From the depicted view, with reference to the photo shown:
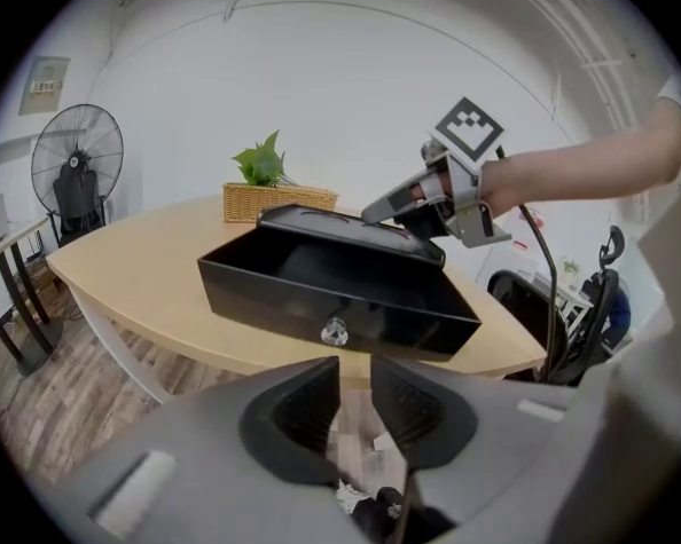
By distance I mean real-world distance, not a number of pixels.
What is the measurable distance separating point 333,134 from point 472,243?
982 millimetres

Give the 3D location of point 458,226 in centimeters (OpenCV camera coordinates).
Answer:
(13.1, -5.2, 16.7)

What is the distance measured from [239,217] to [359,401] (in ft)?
3.069

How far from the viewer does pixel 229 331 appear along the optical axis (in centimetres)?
13.3

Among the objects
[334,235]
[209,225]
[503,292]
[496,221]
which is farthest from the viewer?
[496,221]

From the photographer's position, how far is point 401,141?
2.660 ft

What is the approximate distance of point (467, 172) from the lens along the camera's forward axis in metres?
0.124

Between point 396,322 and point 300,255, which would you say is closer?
point 396,322

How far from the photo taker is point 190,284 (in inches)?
6.65

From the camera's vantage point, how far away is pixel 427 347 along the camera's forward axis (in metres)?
0.137

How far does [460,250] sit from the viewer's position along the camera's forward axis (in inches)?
43.35

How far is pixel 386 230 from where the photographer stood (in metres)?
0.289

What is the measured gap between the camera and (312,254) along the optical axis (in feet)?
0.700

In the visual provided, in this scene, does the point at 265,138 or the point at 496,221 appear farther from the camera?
the point at 496,221

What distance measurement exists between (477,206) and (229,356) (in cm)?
26.7

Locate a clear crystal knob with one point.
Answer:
[336, 330]

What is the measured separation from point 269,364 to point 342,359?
2.29 inches

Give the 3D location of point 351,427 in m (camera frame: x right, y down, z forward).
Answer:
(0.042, 0.710, 0.623)
